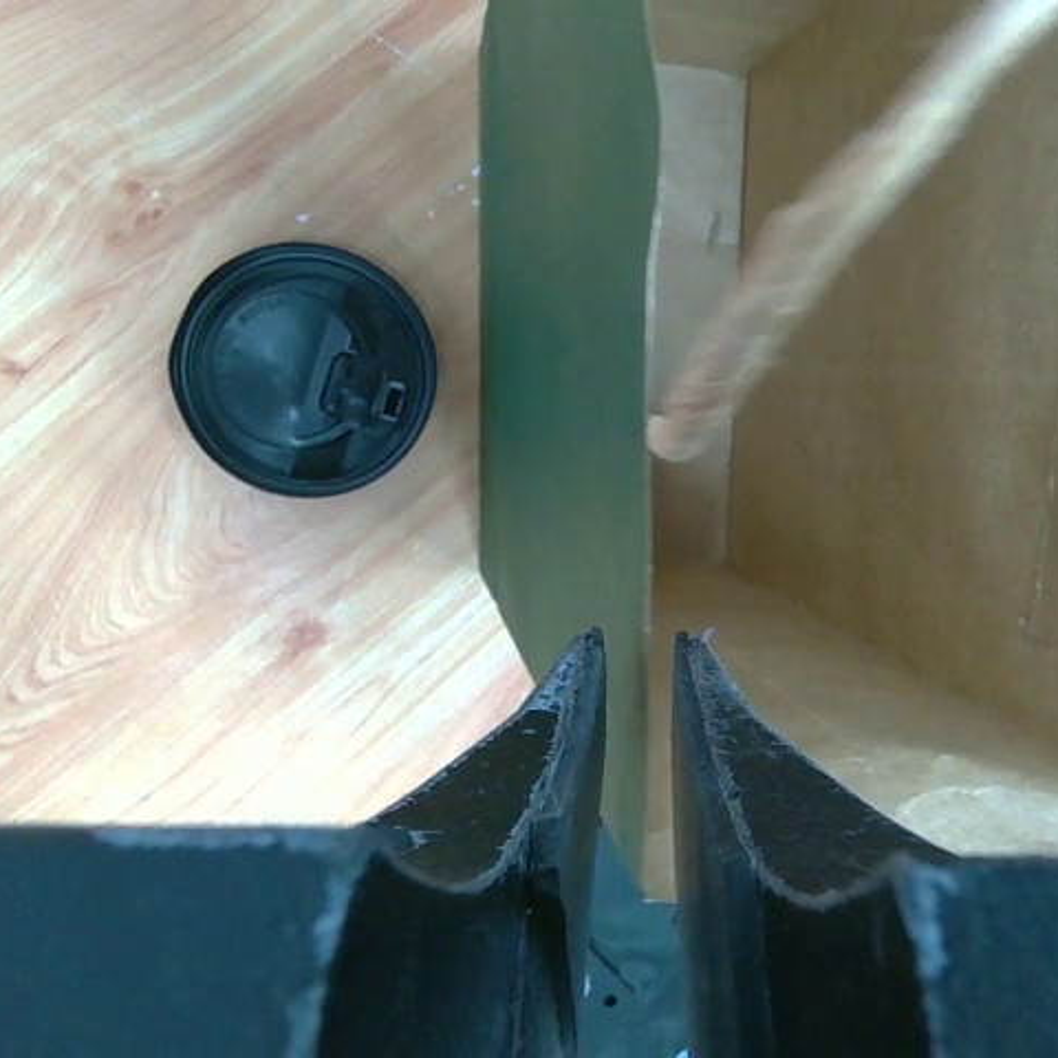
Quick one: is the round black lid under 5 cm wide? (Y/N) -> N
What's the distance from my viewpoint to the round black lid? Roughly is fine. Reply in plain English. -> It's about 35 cm away.
